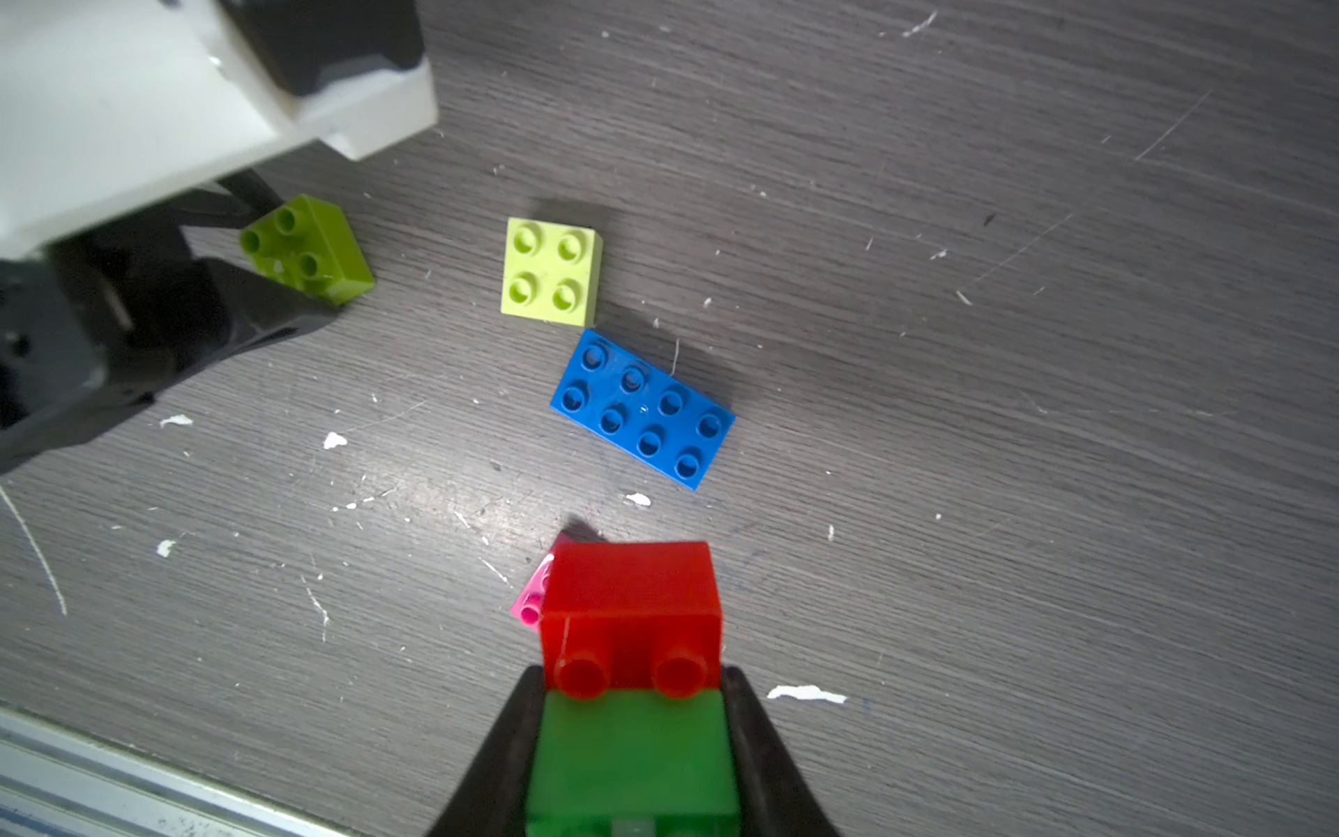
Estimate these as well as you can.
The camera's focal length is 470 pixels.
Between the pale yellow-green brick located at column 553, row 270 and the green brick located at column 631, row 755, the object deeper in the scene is the pale yellow-green brick.
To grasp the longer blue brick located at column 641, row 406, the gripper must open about 1.2 inches.
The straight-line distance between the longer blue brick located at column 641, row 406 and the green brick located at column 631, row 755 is 4.5 inches.
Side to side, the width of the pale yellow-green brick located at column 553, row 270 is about 1.4 inches.
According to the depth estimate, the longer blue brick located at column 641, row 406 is 6.8 inches from the camera.
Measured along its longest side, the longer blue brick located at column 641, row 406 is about 2.5 inches.
